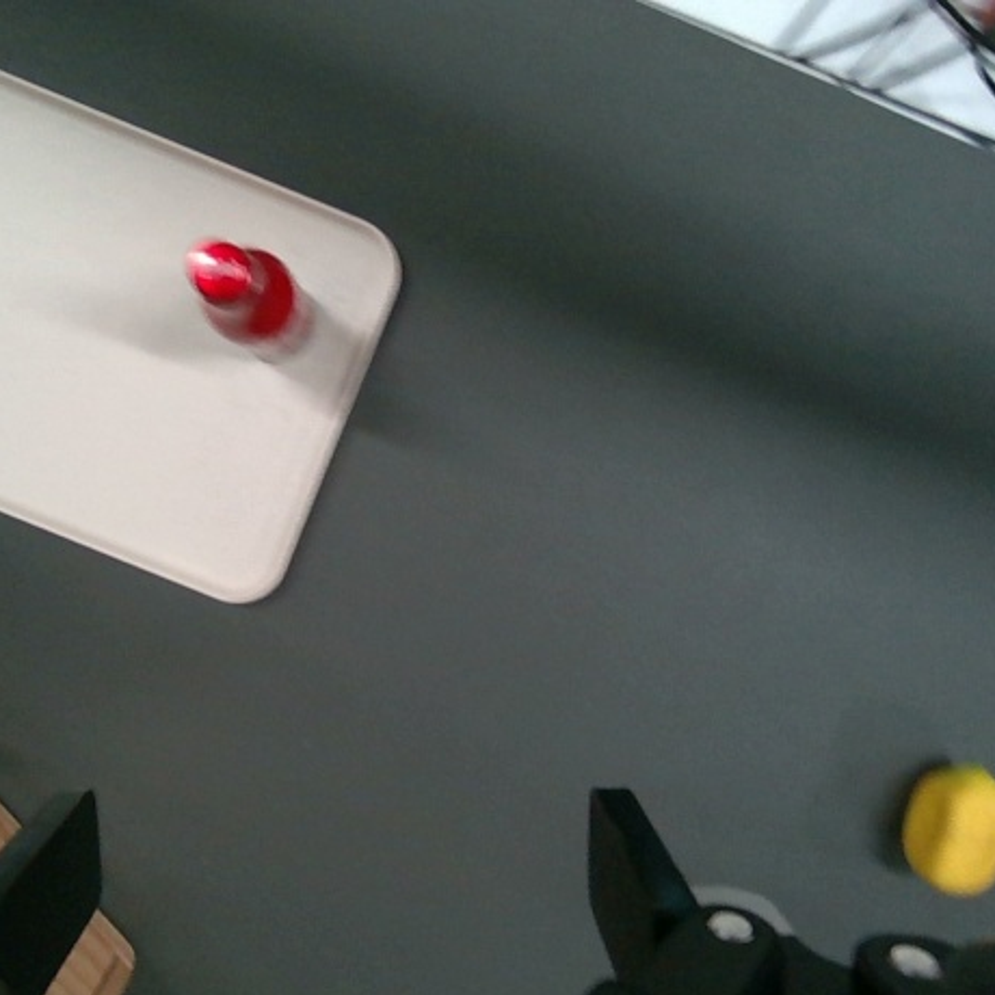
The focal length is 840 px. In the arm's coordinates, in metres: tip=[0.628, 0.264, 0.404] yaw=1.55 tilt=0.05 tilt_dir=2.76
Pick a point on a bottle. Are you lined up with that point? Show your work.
Bottle: pixel (243, 288)
Spot straight below the gripper: (365, 548)
Error right in the image ≈ -0.051 m
Error up in the image ≈ 0.142 m
Image right, in the arm's axes = (cos(yaw), sin(yaw)) = (cos(1.55), sin(1.55)) = (0.021, 1.000)
Image up, in the arm's axes = (-sin(yaw), cos(yaw)) = (-1.000, 0.021)
Move = error right × image right + error up × image up = -0.051 × (0.021, 1.000) + 0.142 × (-1.000, 0.021) = (-0.143, -0.048) m
Goal = tip + move = (0.628, 0.264) + (-0.143, -0.048) = (0.485, 0.216) m
Distance to move = √((-0.143)² + (-0.048)²) = 0.151 m
Lined up (within 0.02 m)? 0.151 ≥ 0.02, so no
